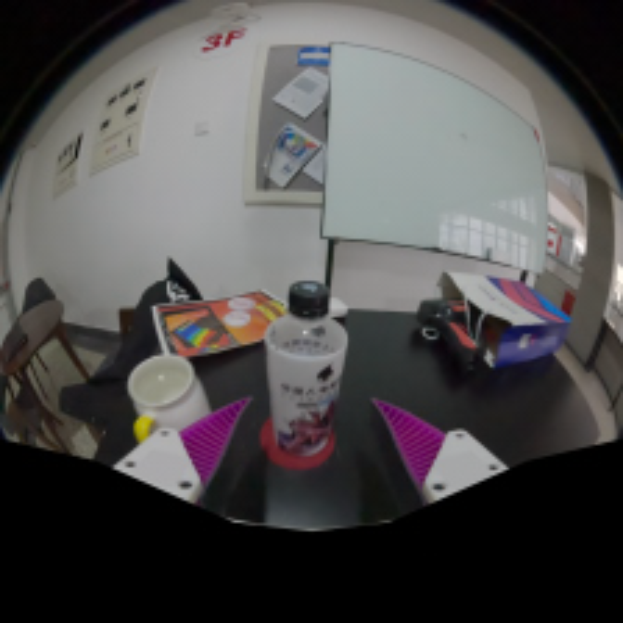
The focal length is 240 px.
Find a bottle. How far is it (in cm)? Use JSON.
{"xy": [307, 349], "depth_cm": 17.6}
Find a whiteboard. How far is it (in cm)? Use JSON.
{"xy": [418, 154], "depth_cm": 66.6}
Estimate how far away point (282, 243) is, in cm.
122.0
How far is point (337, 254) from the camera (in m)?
1.224
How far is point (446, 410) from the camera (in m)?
0.303
